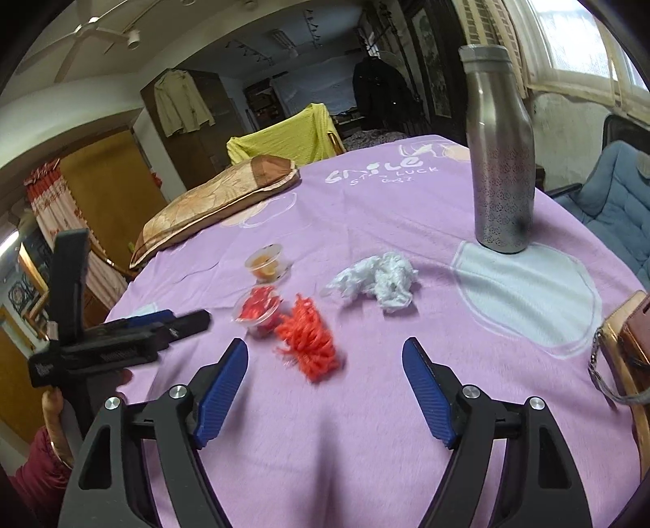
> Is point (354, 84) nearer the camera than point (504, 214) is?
no
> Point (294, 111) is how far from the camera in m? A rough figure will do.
4.2 metres
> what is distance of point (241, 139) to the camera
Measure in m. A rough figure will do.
1.2 metres
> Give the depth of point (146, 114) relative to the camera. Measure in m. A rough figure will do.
1.6 metres
